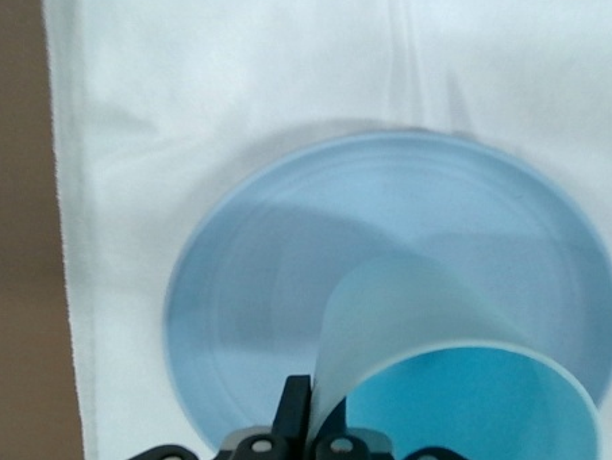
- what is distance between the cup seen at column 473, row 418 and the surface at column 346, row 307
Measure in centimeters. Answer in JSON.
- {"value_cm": 6.3}
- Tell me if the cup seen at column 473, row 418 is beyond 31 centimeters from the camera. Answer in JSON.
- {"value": false}
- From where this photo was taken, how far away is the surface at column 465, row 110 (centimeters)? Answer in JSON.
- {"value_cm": 20.0}
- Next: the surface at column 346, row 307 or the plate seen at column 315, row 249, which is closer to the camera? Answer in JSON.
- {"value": "surface at column 346, row 307"}
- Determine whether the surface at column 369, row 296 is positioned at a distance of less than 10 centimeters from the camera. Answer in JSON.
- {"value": false}
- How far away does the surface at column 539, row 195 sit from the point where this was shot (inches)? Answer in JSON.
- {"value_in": 8.1}
